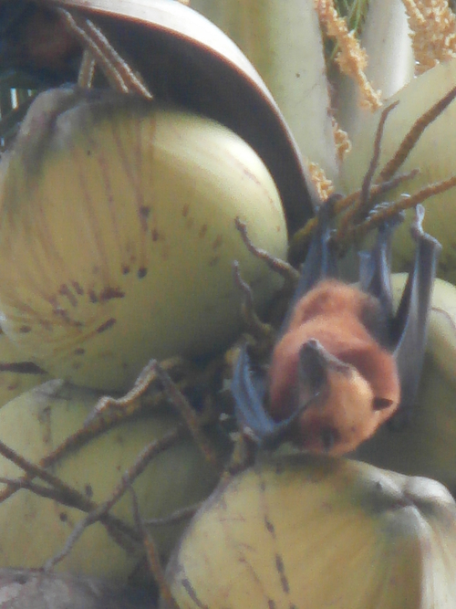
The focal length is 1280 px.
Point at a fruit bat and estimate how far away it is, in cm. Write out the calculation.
Pixel: (341, 350)
Edges: (274, 446), (423, 209)
Span in the image = √((423 - 274)² + (446 - 209)²) = 280 px
Physical span ≈ 22.0 cm
Distance from the camera = focal length · physical span / span in the image = 1280 · 22.0 / 280 = 100.6 cm
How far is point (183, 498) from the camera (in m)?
1.137
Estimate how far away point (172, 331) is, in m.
1.128
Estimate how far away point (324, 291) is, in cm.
110.8
